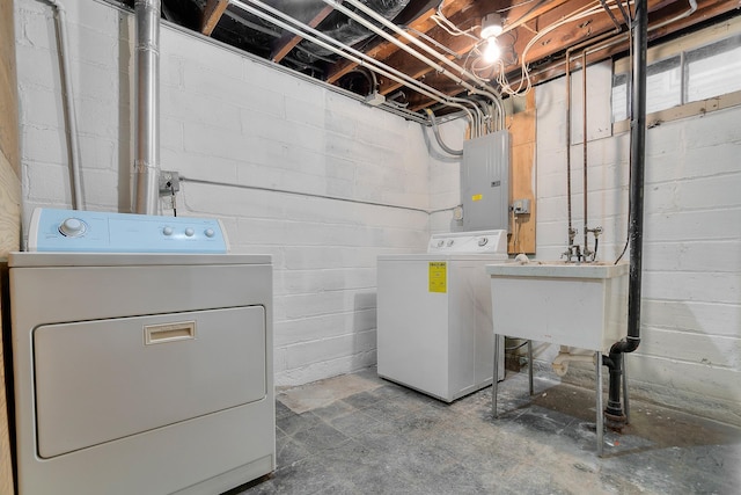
Could you tell me the width of the gray electrical panel at (485, 182)?
The gray electrical panel at (485, 182) is approximately 0.34 metres in width.

Tell me how long the gray electrical panel at (485, 182) is, end to end.
The longest measurement of the gray electrical panel at (485, 182) is around 0.67 metres.

how far away is the gray electrical panel at (485, 182) from the sink metal leg at (600, 406)
Going straight from the sink metal leg at (600, 406) to the gray electrical panel at (485, 182) covers 1.62 metres.

Is the gray electrical panel at (485, 182) farther from the camera than the sink metal leg at (600, 406), or is it the other way around?
Measured from the camera, the farther of the gray electrical panel at (485, 182) and the sink metal leg at (600, 406) is the gray electrical panel.

